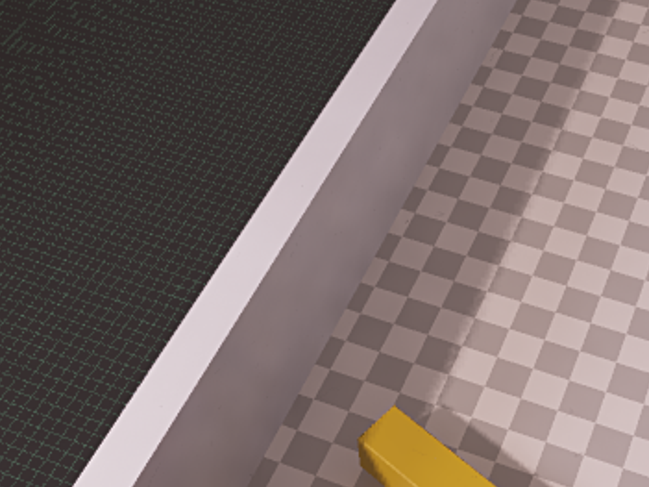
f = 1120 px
How far off is the block near (433, 480) from whoever took this picture?
49.1 cm
How far off is the spot at (457, 482) from whoever took this picture?
49.0 cm
How far off is the spot at (200, 443) from whoever took this picture?
46.0 cm
How far off is the spot at (159, 378) from whoever took this picture?
44.3 cm
How far off is the spot at (411, 458) from whoever took this picture?
49.9 cm
How far off is the spot at (313, 178) from whoever took this picture?
50.7 cm
Need depth of the spot at (435, 456) from the camera.
49.9 cm
